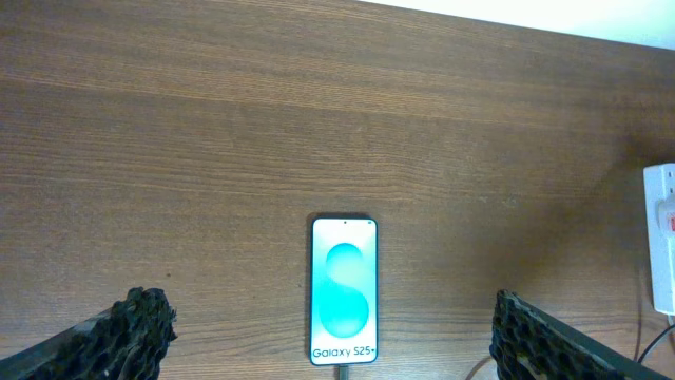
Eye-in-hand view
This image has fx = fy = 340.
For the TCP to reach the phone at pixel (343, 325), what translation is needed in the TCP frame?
0.6 cm to the right / 22.4 cm down / 19.9 cm forward
